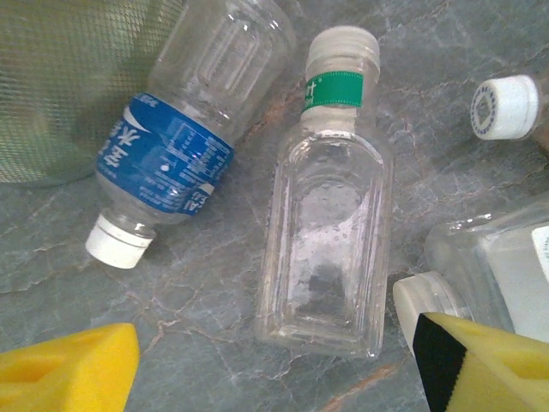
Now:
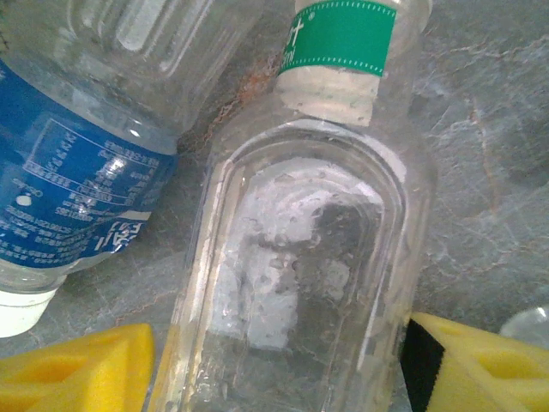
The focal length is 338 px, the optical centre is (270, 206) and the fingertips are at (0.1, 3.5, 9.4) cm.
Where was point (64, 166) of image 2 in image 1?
[187, 149]
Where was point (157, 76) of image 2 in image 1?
[235, 103]
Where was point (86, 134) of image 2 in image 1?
[200, 132]
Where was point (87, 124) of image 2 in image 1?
[200, 127]
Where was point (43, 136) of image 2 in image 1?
[179, 132]
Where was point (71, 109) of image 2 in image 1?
[193, 119]
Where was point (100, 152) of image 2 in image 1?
[205, 142]
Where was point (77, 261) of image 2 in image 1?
[175, 214]
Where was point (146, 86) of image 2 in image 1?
[230, 108]
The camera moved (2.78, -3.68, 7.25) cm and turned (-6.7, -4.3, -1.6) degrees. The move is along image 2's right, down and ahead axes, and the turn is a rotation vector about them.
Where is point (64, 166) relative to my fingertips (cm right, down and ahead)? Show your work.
Match in image 1: (187, 149)
Lens distortion: small
With the camera's turn undone = (187, 149) rotated by (6.7, 4.3, 1.6) degrees = (214, 107)
Parallax in x = 214 − 64 = 150 px
Pixels from centre = 214 − 270 = -56 px
Depth = (focal length × move right − pixels from centre × move ahead) / parallax = (338 × 2.78 − (-56) × 7.25) / 150 = (939.64 − (-406)) / 150 = 1345.64 / 150 = 9.0 cm
Right of the camera = (x − centre x) × depth / focal length = (64 − 270) × 9.0 / 338 = -5.5 cm
Down from the camera = (y − centre y) × depth / focal length = (166 − 206) × 9.0 / 338 = -1.1 cm
Offset = (right, down, depth) − fingertips = (-5.5, -1.1, 9.0) − (0.1, 3.5, 9.4) = (-5.6, -4.6, -0.4) cm
Is that point where the fingertips would close? no
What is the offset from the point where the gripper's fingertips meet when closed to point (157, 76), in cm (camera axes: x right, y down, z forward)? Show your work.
Match in image 1: (235, 103)
Lens distortion: small
With the camera's turn undone = (235, 103) rotated by (6.7, 4.3, 1.6) degrees = (263, 58)
Parallax in x = 263 − 157 = 106 px
Pixels from centre = 263 − 270 = -7 px
Depth = (focal length × move right − pixels from centre × move ahead) / parallax = (338 × 2.78 − (-7) × 7.25) / 106 = (939.64 − (-50.75)) / 106 = 990.39 / 106 = 9.3 cm
Right of the camera = (x − centre x) × depth / focal length = (157 − 270) × 9.3 / 338 = -3.1 cm
Down from the camera = (y − centre y) × depth / focal length = (76 − 206) × 9.3 / 338 = -3.6 cm
Offset = (right, down, depth) − fingertips = (-3.1, -3.6, 9.3) − (0.1, 3.5, 9.4) = (-3.2, -7.1, -0.1) cm
Is that point where the fingertips would close? no
